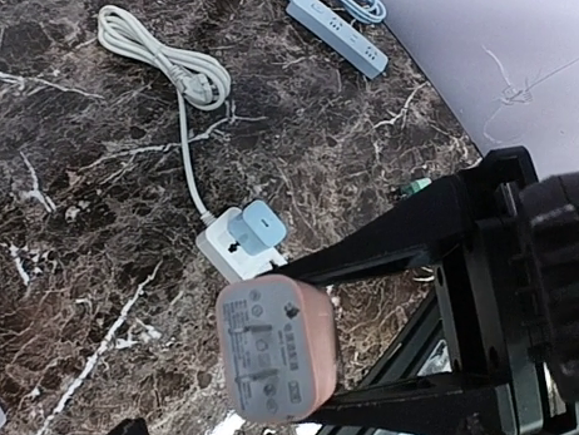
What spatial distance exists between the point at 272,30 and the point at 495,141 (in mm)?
482

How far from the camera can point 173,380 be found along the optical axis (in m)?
0.371

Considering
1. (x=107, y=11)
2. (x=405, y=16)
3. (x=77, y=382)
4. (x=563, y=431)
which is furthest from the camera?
(x=405, y=16)

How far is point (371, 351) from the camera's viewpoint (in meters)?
0.483

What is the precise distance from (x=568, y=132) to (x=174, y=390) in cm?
73.9

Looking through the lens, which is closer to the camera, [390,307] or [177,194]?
[177,194]

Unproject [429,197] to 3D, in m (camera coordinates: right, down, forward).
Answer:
(0.045, -0.006, 0.133)

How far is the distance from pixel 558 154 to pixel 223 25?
2.048 ft

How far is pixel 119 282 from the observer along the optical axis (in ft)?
1.231

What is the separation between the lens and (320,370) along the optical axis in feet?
0.380

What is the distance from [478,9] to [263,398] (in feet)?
2.450

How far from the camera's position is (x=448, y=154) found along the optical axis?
67.1 centimetres

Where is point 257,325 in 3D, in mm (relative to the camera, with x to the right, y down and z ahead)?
(-9, 31, 119)

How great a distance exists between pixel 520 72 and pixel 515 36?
6.4cm

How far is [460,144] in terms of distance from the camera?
702mm

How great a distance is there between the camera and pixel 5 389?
0.295 meters

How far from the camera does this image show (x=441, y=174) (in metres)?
0.647

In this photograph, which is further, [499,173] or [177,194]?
[177,194]

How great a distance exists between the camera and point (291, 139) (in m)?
0.522

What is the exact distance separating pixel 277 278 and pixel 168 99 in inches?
15.35

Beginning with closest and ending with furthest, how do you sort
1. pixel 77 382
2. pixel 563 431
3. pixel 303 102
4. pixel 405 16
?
pixel 563 431 < pixel 77 382 < pixel 303 102 < pixel 405 16

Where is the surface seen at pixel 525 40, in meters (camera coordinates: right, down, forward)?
(0.402, -0.302, 0.615)

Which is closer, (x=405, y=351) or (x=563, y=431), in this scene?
(x=563, y=431)
